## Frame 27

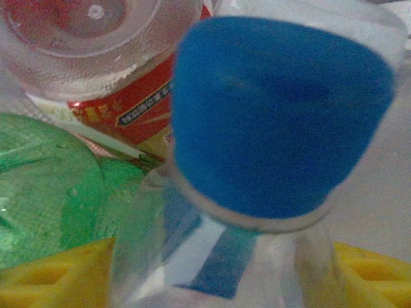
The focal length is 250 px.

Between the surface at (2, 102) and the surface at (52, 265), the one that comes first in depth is the surface at (52, 265).
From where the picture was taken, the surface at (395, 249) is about 24.6 centimeters away.
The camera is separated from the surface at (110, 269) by 8.3 centimeters.
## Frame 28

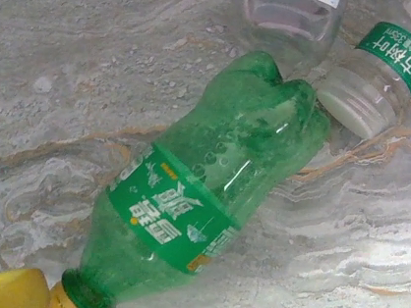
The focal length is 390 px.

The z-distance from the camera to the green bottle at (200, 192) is 16.2 centimeters.
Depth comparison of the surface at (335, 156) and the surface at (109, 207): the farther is the surface at (335, 156).
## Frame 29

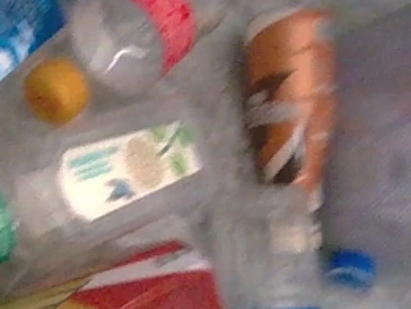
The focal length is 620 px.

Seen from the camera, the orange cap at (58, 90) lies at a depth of 28.2 centimeters.
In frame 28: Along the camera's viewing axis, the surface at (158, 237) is 16.2 centimeters out.
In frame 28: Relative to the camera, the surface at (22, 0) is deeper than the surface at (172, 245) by 7.6 centimeters.
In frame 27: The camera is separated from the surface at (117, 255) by 8.9 centimeters.
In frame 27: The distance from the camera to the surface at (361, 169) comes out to 24.6 centimeters.
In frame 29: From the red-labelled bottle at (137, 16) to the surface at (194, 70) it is 11.8 centimeters.
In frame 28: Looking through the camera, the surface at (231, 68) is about 17.9 centimeters away.
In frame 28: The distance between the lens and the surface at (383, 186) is 21.6 centimeters.
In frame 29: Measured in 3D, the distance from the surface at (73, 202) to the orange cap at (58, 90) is 5.8 centimeters.
